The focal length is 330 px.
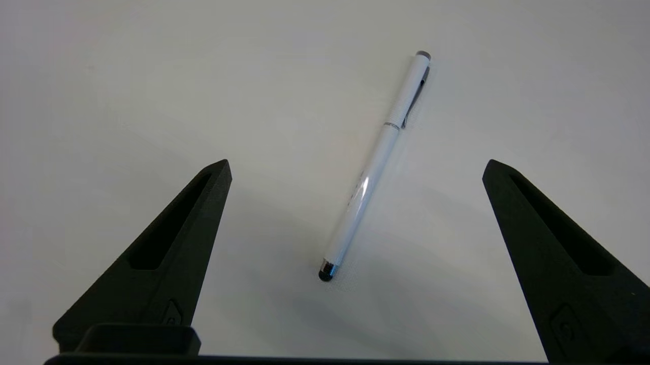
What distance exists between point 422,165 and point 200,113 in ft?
0.484

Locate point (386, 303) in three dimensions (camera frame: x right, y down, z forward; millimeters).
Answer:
(33, 66, 182)

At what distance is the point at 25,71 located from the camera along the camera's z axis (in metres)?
0.240

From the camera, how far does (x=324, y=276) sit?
0.187 meters

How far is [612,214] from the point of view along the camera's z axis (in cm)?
17.9

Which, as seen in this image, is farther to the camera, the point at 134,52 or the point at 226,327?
the point at 134,52

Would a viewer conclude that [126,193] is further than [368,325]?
Yes

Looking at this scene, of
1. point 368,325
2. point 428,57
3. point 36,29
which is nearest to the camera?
point 368,325

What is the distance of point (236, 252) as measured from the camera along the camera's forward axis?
19.6 centimetres

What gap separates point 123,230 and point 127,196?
2.2 cm

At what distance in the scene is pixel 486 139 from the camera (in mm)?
195

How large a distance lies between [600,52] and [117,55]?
0.320m

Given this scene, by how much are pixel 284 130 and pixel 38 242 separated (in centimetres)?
17.6

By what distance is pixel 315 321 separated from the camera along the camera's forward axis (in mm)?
184

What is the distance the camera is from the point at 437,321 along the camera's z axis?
17.7 centimetres

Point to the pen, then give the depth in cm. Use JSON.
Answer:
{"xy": [372, 162], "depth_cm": 19.9}

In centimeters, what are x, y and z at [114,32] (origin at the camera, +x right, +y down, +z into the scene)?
(-15.6, -11.3, 23.9)

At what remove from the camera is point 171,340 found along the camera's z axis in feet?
0.198
